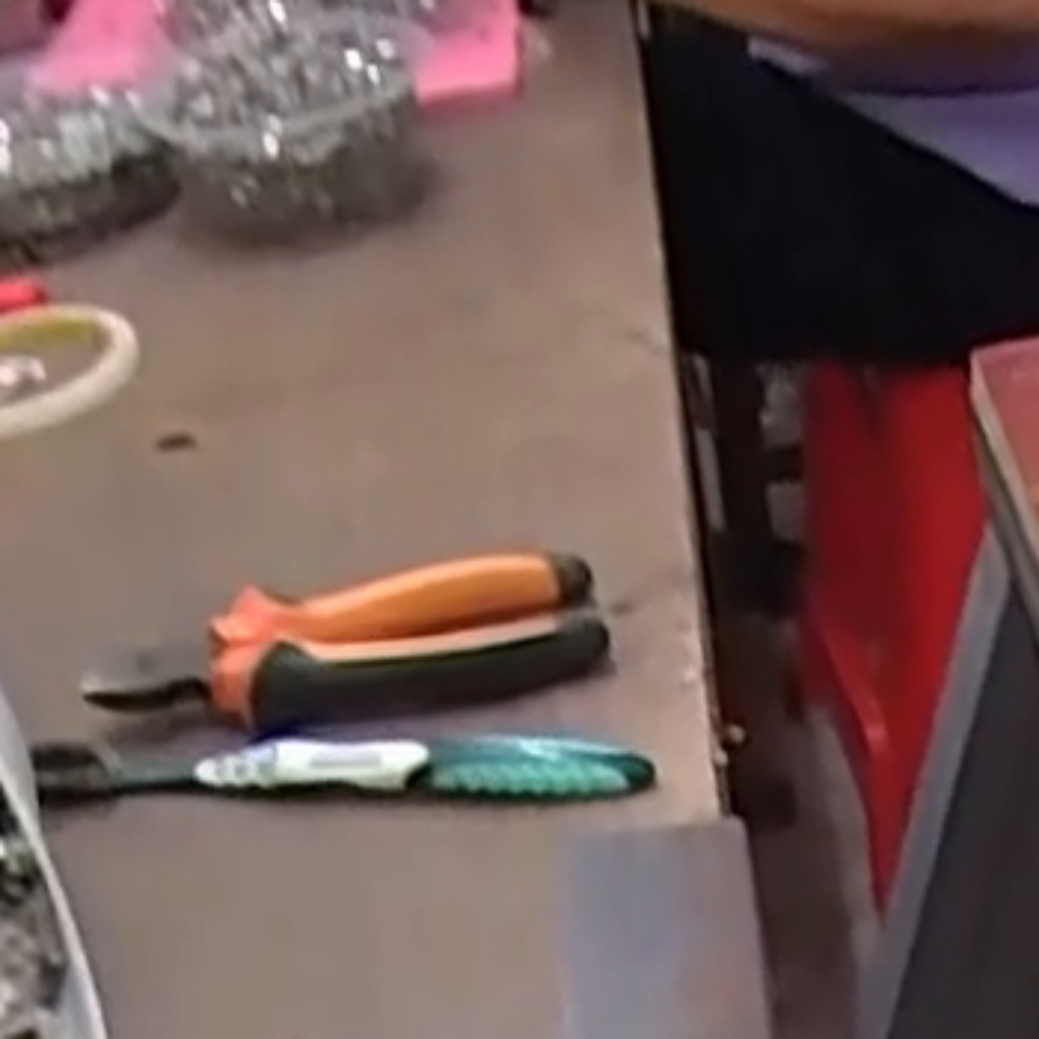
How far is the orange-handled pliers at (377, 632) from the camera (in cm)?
64.3
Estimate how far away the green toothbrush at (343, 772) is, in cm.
60.6
